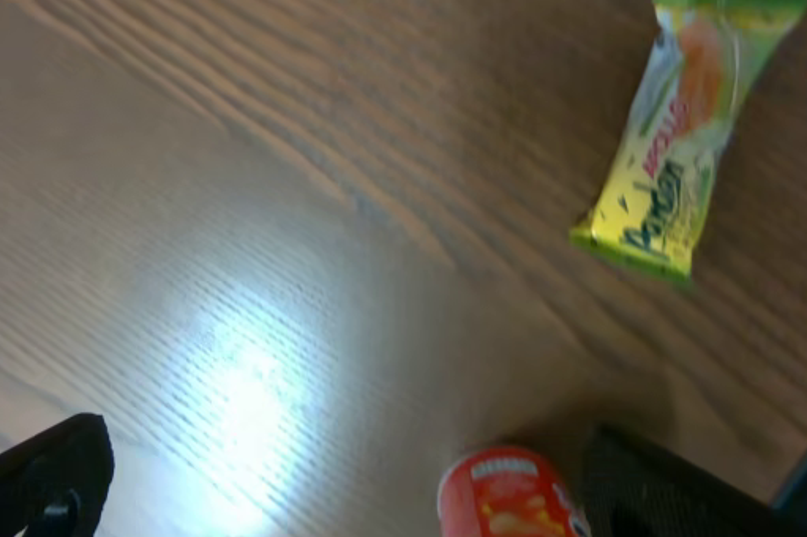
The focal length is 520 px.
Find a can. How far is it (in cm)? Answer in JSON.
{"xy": [504, 507], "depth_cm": 21.7}
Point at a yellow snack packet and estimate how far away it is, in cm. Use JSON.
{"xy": [725, 22], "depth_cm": 20.6}
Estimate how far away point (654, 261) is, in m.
0.230
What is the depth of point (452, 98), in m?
0.247
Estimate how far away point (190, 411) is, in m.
0.291
